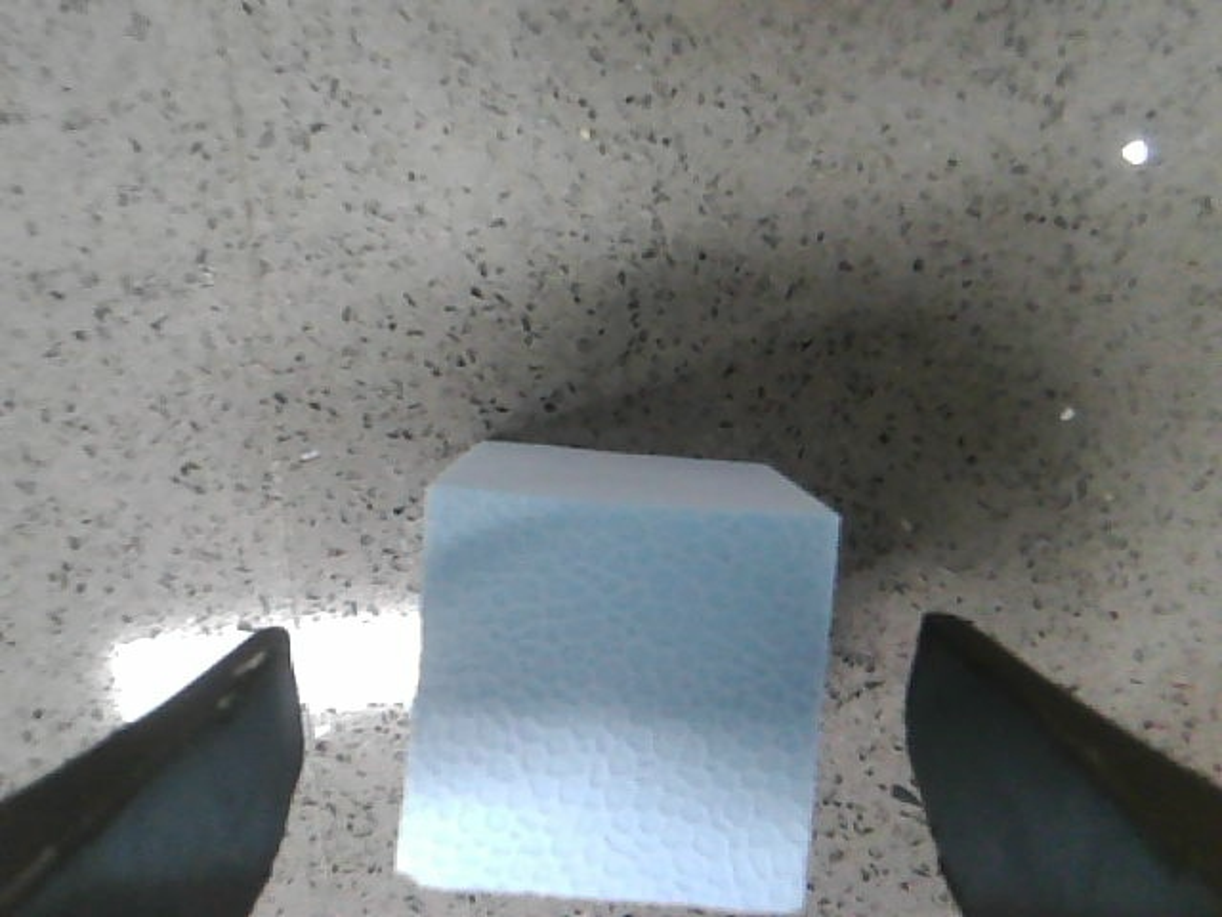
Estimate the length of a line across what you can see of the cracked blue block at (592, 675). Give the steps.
Physical size ≈ 5.8 cm
Opposite edges: (423, 661), (819, 695)
Size in the image = √((819 − 423)² + (695 − 661)²) = 397 px
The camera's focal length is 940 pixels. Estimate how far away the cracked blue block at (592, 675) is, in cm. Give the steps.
Distance from the camera = focal length × physical size ÷ size in the image = 940 × 5.8 ÷ 397 = 13.7 cm
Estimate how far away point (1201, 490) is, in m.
0.198
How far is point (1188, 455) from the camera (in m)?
0.197
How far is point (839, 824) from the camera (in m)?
0.203
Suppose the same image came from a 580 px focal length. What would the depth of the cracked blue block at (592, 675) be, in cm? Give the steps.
Distance from the camera = focal length × physical size ÷ size in the image = 580 × 5.8 ÷ 397 = 8.5 cm
